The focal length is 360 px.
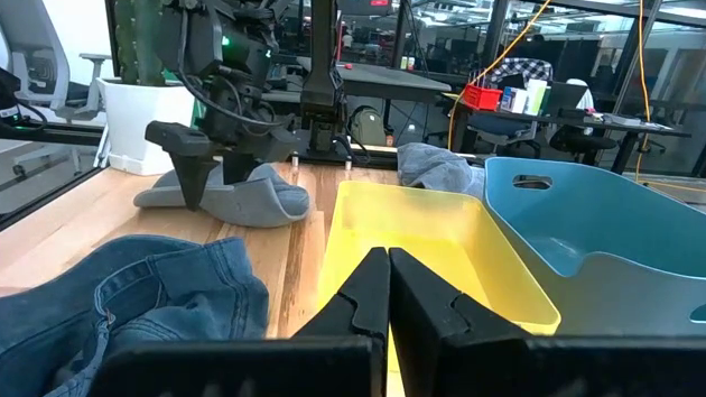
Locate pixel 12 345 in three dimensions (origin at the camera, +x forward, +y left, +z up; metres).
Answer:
(0.239, 0.224, -0.097)

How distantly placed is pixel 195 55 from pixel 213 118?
91mm

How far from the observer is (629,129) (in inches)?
97.94

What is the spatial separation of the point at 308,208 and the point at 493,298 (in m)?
0.292

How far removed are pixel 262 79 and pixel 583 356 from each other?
43.2cm

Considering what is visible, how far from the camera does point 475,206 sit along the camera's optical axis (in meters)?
0.471

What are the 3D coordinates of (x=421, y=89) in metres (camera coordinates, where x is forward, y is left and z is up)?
(1.177, -0.224, 0.355)

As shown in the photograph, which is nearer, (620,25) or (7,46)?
(7,46)

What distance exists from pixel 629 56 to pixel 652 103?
802 millimetres

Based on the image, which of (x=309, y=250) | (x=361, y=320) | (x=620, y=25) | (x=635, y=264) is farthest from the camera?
(x=620, y=25)

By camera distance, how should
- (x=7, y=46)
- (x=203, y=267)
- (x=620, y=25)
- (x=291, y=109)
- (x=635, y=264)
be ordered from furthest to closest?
(x=620, y=25), (x=7, y=46), (x=291, y=109), (x=203, y=267), (x=635, y=264)

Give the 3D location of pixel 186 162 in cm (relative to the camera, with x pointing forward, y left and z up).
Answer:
(38.5, 17.7, 3.9)

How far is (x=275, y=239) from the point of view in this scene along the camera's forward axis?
0.461 m

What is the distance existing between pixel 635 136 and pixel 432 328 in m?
3.534

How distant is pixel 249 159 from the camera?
0.462 metres

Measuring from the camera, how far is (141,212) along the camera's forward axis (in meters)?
0.484

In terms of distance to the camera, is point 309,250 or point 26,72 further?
point 26,72

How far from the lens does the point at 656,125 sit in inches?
101.88

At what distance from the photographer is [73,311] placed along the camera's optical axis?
0.291 m

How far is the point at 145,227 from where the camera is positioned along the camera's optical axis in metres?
0.449

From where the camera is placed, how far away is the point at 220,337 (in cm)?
27.8

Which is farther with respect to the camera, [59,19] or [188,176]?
[59,19]

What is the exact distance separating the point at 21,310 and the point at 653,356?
0.387m
